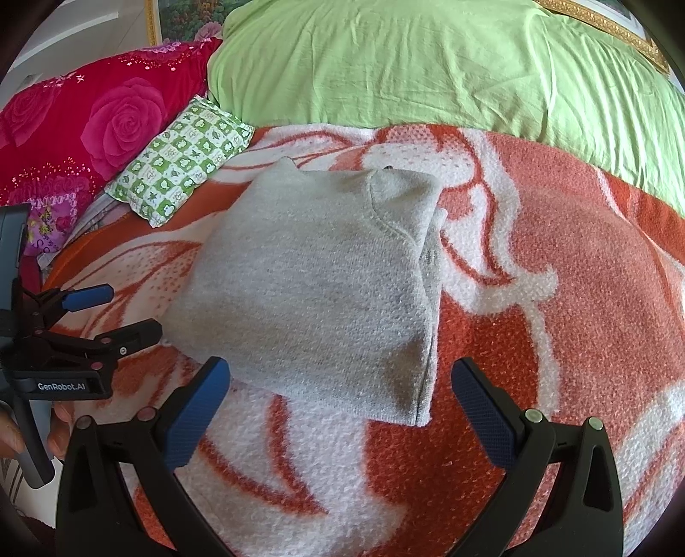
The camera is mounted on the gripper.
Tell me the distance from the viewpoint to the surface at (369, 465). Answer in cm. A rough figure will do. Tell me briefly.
Looking through the camera, the surface at (369, 465) is about 15 centimetres away.
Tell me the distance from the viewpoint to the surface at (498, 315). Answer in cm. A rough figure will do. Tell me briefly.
Looking through the camera, the surface at (498, 315) is about 22 centimetres away.
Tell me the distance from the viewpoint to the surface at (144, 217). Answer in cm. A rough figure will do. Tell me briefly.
Looking through the camera, the surface at (144, 217) is about 47 centimetres away.
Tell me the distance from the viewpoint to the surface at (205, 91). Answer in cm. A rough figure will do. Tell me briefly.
Looking through the camera, the surface at (205, 91) is about 53 centimetres away.
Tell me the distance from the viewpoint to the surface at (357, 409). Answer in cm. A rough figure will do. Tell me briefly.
Looking through the camera, the surface at (357, 409) is about 15 centimetres away.
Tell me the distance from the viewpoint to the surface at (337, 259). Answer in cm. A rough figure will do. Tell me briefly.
Looking through the camera, the surface at (337, 259) is about 20 centimetres away.
